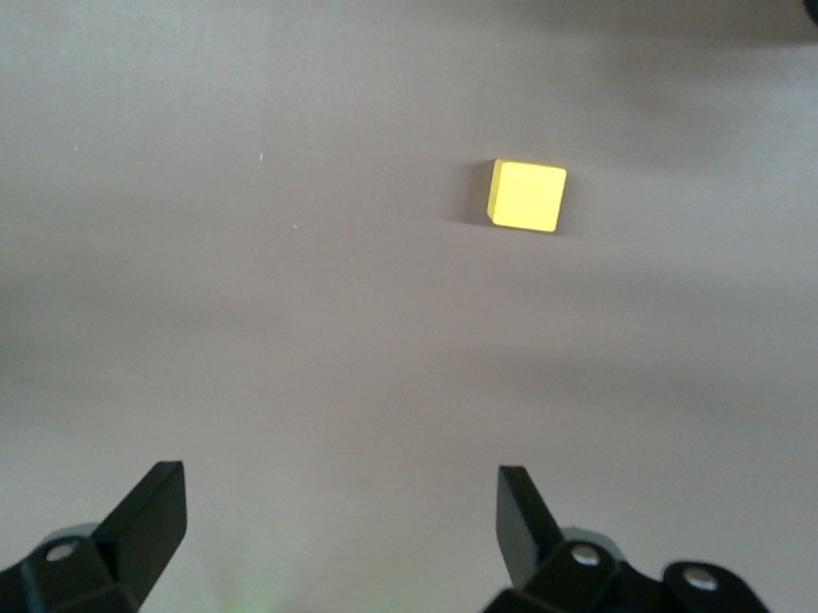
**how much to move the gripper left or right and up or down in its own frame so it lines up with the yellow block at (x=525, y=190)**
To center the yellow block at (x=525, y=190) on the tool axis, the gripper moves 125 mm to the right and 104 mm up.

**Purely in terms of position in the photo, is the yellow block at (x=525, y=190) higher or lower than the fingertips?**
The yellow block at (x=525, y=190) is higher in the photo.

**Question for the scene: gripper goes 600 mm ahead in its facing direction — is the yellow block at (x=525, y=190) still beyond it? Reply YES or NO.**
NO

